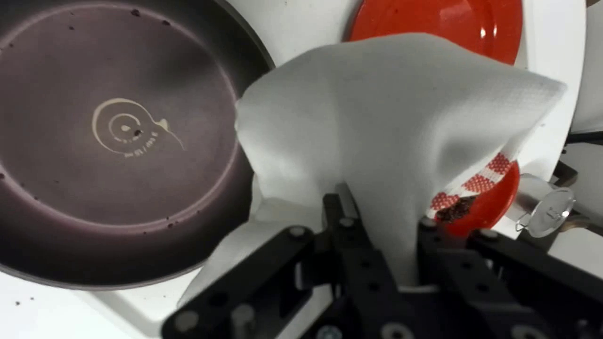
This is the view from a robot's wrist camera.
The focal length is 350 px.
Operator: For this image, determine the depth of the surface at <499, 197>.
Robot: It's 0.516m away.
Operator: Length of the straight line joining the black pan at <142, 183> and the towel at <377, 103>?
Robot: Somewhere around 0.313m.
Operator: Please tell me the depth of the towel at <377, 103> as seen from the camera.
Robot: Roughly 0.151m from the viewpoint.
Operator: Say the depth of the surface at <485, 222>.
Robot: About 0.520m from the camera.
Operator: Camera distance of the black pan at <142, 183>?
Robot: 0.380m.
Operator: Camera-to-surface at <484, 300> range?
Robot: Maybe 0.082m.
Operator: Do you think the surface at <46, 176> or the surface at <475, 143> is closer to the camera?
Robot: The surface at <475, 143>, by the look of it.
